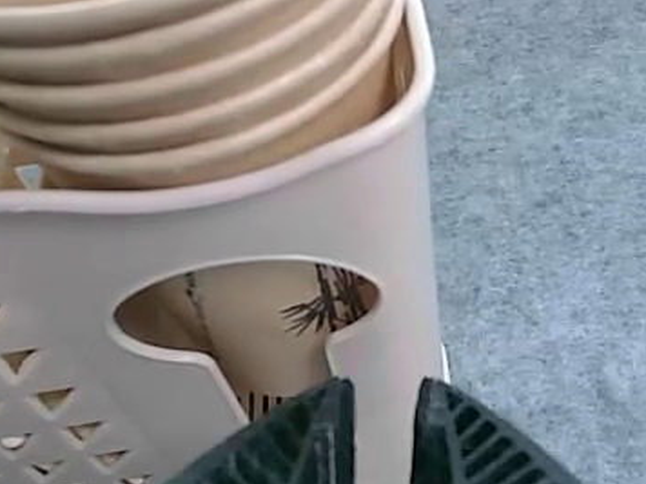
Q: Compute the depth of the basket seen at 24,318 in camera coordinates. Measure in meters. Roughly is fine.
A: About 0.15 meters.
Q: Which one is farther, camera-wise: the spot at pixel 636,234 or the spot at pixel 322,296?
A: The spot at pixel 636,234.
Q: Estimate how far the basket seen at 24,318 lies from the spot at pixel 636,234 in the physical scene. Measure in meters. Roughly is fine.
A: About 0.23 meters.
